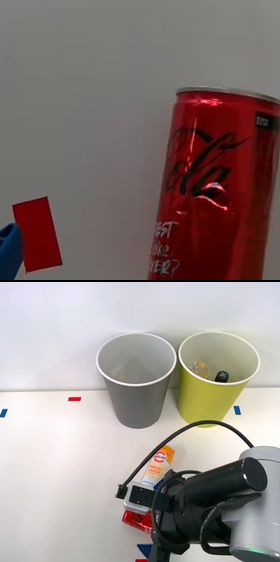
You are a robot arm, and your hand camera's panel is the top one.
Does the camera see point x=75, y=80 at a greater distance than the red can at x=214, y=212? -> Yep.
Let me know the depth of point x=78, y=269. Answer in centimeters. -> Point x=78, y=269 sits about 24.6 cm away.
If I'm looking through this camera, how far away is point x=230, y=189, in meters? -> That's 0.189 m.
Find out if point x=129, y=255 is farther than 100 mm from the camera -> Yep.
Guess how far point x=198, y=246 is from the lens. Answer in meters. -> Approximately 0.190 m.
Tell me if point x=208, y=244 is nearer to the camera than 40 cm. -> Yep.
